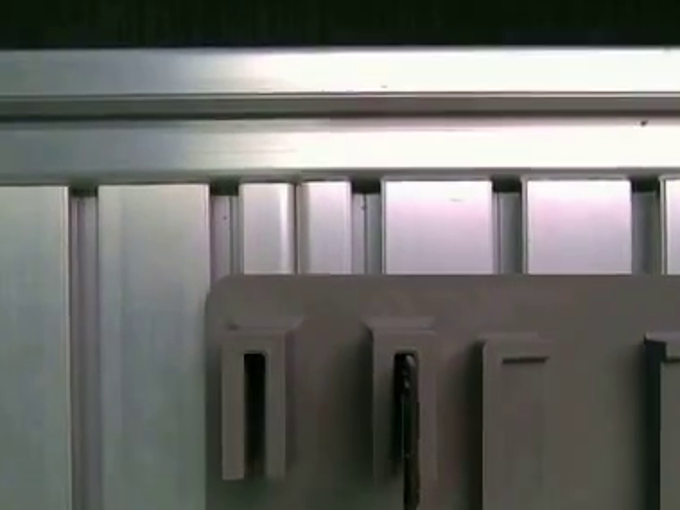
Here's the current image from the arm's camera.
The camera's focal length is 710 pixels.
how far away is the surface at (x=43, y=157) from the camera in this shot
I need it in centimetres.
19.9 centimetres.
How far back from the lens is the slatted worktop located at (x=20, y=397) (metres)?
0.196 metres.
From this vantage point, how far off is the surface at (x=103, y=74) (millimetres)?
199 millimetres.
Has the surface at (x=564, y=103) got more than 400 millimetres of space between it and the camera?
No.
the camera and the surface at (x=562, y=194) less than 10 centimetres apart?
No.
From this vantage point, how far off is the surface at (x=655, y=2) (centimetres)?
101.3 centimetres.
